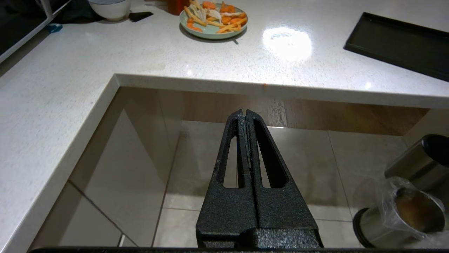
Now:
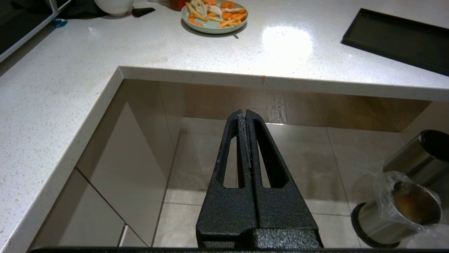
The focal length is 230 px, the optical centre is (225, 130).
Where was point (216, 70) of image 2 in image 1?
[215, 77]
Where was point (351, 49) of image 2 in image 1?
[354, 55]
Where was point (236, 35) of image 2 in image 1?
[236, 40]
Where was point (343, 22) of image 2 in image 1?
[346, 26]
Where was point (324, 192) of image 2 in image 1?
[325, 197]
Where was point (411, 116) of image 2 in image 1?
[413, 119]
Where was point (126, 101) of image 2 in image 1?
[122, 107]
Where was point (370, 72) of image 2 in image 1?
[374, 80]
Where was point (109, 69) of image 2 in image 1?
[105, 77]
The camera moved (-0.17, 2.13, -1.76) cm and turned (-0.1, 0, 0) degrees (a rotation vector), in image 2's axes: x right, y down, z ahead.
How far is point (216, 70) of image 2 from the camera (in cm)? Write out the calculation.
Same point in image 1: (215, 77)
Lens distortion: small
Corrected for the turn = (215, 77) rotated by (0.1, 0, 0) degrees = (215, 77)
Shift in y = 77 − 70 = 7 px, too small to triangulate
Depth ≈ 53.1 cm
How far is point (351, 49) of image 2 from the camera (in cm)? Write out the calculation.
Same point in image 1: (354, 55)
Lens distortion: small
Corrected for the turn = (354, 55) rotated by (0.1, 0, 0) degrees = (354, 55)
Shift in y = 55 − 49 = 6 px, too small to triangulate
Depth ≈ 61.8 cm
